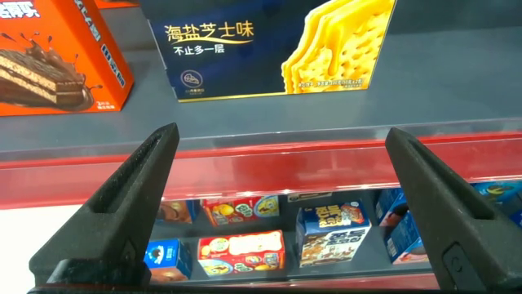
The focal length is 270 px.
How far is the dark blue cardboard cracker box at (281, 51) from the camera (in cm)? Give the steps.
Real span ~ 19.9 cm
Edges: (159, 51), (379, 51)
Span in pixels = 379 - 159 = 220 px
Distance = focal length * real span / span in pixels = 270 * 19.9 / 220 = 24.4 cm
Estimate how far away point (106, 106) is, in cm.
26.9
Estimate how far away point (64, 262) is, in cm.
6.4
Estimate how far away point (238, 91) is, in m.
0.274
